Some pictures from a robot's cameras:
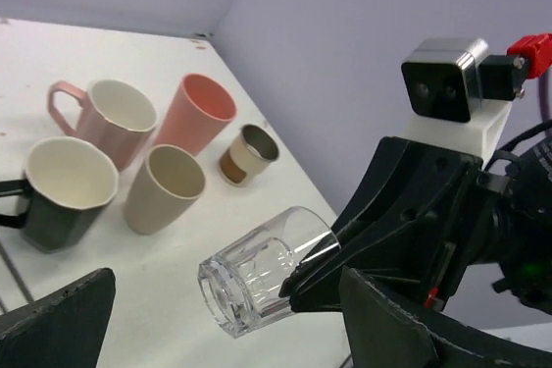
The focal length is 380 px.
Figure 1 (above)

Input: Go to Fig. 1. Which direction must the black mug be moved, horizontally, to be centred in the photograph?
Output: right
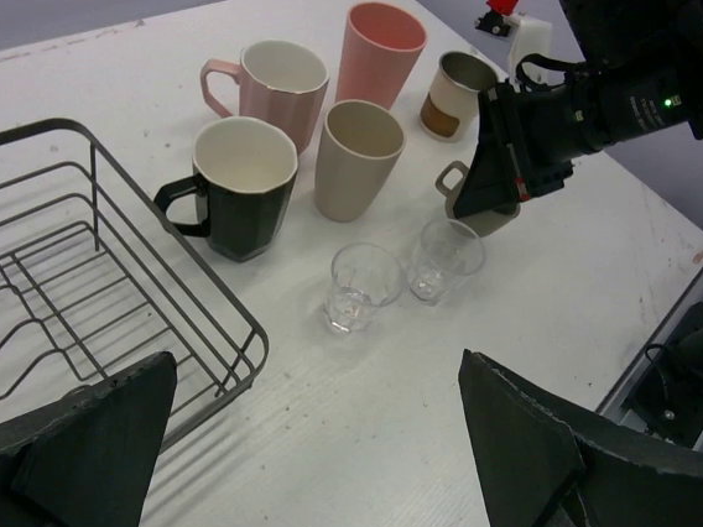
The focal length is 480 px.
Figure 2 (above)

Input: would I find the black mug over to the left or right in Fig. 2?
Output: left
